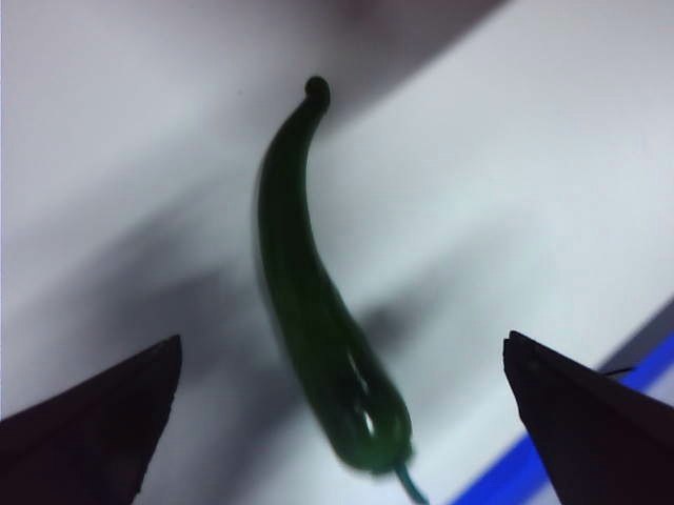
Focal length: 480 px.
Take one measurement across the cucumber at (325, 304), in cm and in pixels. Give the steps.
Real span ≈ 14.6 cm
Endpoints: (281, 125), (366, 472)
Apparent span = √((366 - 281)² + (472 - 125)²) = 357 px
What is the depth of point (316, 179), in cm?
22.8
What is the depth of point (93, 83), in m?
0.218
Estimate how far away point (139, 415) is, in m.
0.106
